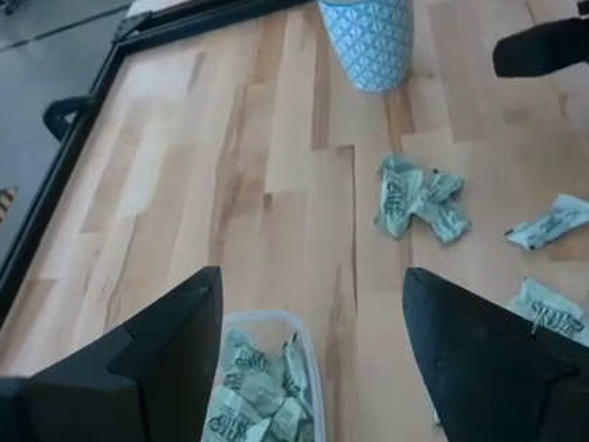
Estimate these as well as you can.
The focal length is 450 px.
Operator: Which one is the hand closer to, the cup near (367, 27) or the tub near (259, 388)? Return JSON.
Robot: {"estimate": "tub"}
